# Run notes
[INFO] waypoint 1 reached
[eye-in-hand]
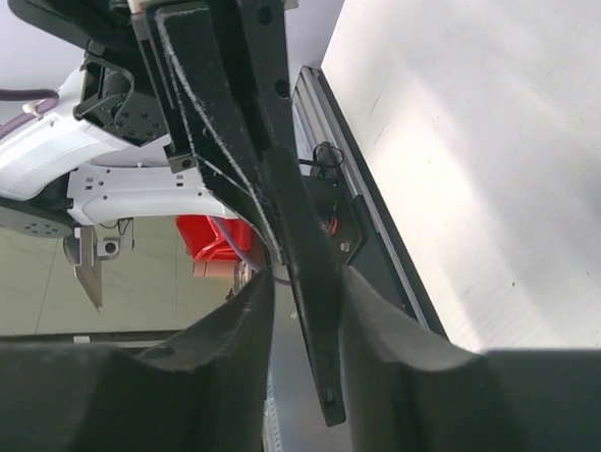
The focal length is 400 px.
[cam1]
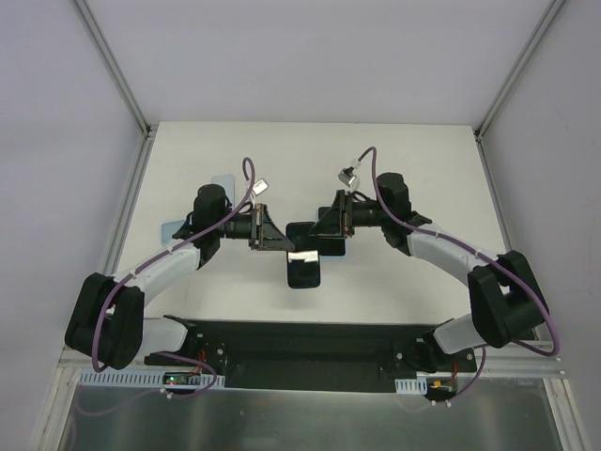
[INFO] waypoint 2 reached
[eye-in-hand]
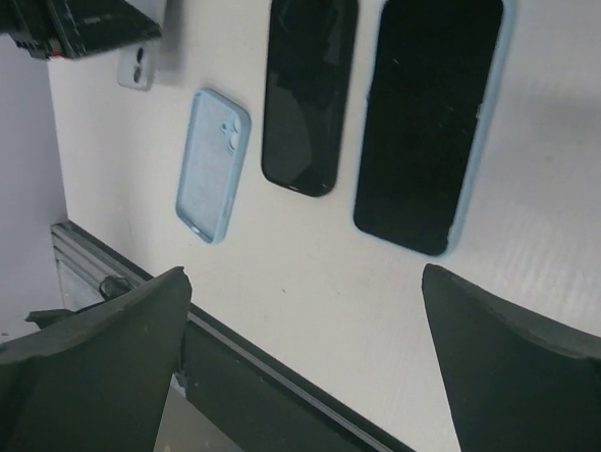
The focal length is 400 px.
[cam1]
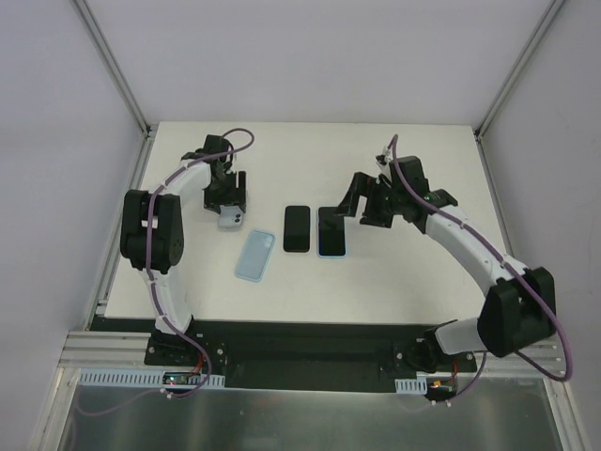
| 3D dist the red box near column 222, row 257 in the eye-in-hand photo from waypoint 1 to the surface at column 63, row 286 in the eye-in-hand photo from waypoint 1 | 214.9 cm. |
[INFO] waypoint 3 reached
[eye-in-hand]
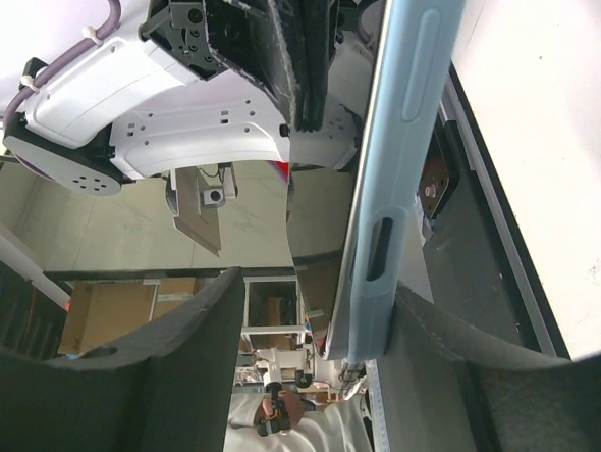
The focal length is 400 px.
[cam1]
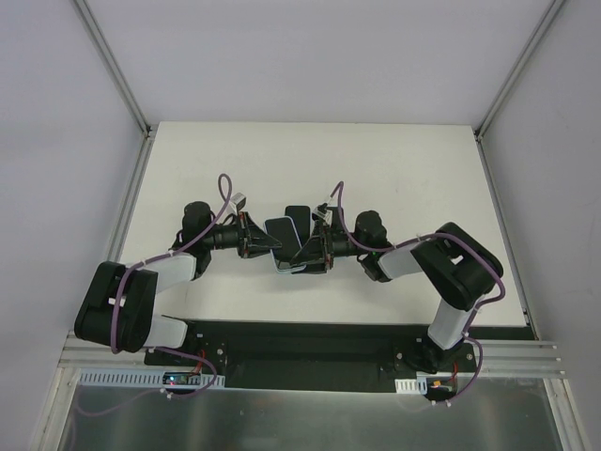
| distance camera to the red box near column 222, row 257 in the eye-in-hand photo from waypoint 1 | 98.4 cm. |
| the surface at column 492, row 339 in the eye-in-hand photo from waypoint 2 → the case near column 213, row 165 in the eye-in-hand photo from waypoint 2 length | 35.3 cm. |
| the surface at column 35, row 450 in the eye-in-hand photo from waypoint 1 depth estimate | 3.0 cm. |
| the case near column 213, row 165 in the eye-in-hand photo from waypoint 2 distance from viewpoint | 40.7 cm. |
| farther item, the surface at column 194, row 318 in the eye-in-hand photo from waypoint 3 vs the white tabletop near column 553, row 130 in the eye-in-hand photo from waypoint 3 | The white tabletop near column 553, row 130 in the eye-in-hand photo from waypoint 3. |
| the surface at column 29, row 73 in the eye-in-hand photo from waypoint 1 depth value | 65.9 cm. |
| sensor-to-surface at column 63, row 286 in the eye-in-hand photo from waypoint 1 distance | 261.8 cm. |
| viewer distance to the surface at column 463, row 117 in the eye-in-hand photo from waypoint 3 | 35.3 cm. |
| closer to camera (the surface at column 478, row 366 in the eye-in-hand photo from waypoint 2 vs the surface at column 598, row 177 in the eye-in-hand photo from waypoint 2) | The surface at column 478, row 366 in the eye-in-hand photo from waypoint 2. |
